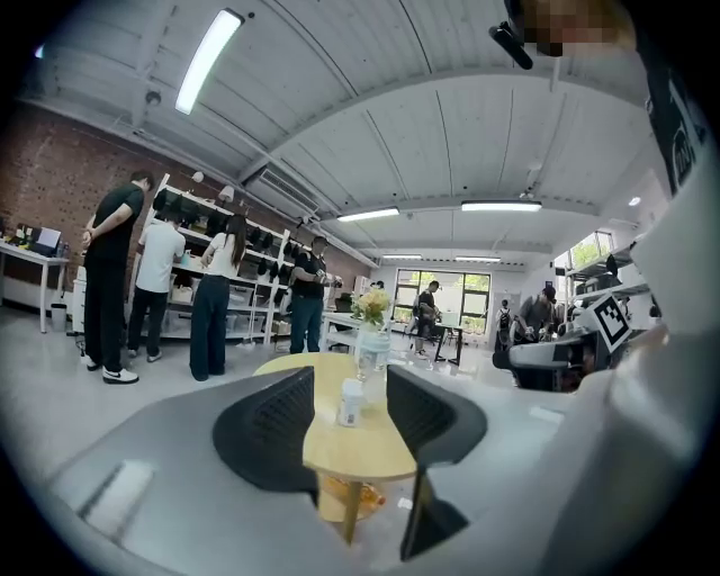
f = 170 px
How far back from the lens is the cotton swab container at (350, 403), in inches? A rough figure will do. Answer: 11 inches from the camera.
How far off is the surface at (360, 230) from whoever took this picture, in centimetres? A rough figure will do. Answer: 448 centimetres or so.
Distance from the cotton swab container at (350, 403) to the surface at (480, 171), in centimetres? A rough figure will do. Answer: 291 centimetres or so.
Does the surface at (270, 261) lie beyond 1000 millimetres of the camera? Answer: yes
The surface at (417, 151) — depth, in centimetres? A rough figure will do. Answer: Roughly 176 centimetres from the viewpoint.
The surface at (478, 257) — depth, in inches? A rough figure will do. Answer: I'd say 158 inches.
